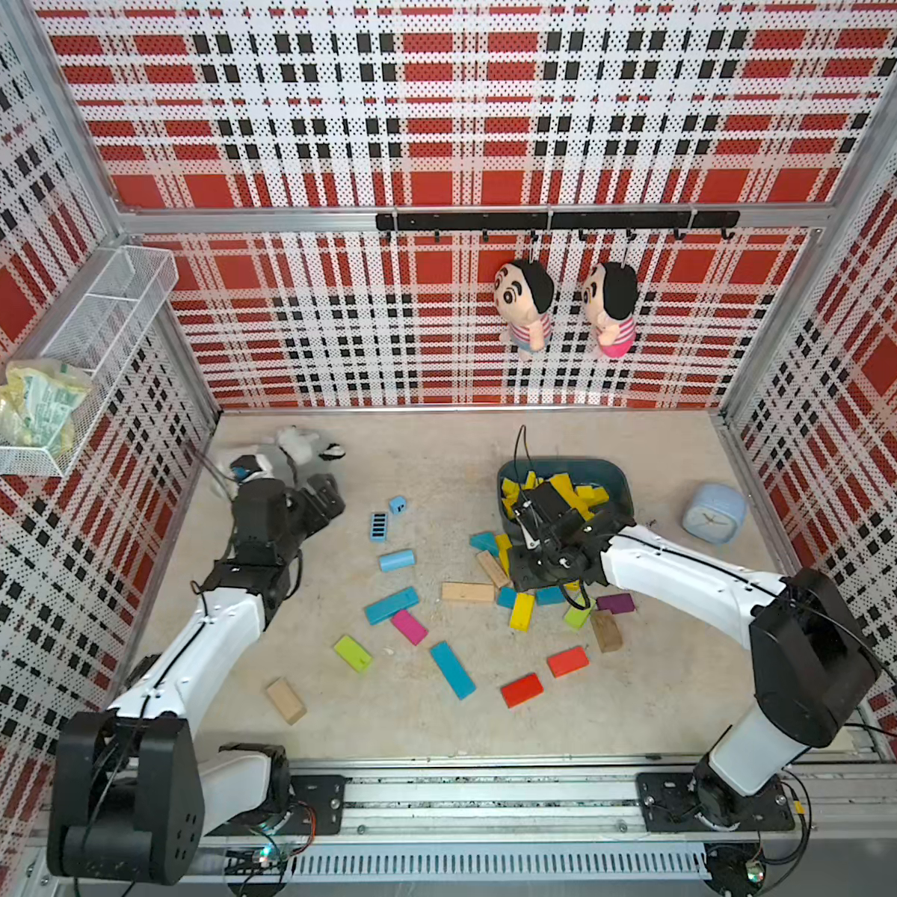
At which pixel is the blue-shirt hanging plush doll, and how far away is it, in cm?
(523, 289), 92.6 cm
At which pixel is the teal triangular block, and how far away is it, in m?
(486, 540), 0.996 m
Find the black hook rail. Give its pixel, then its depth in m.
(386, 223), 0.897 m
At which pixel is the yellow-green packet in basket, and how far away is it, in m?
(37, 401), 0.637 m
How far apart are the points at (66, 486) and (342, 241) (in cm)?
59.0
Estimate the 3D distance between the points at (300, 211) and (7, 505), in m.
0.610
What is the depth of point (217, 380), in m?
1.209
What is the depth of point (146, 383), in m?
1.034
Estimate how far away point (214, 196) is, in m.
0.900
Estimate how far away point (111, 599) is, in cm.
91.3
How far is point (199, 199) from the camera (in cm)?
90.4
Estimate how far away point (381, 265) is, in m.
1.008
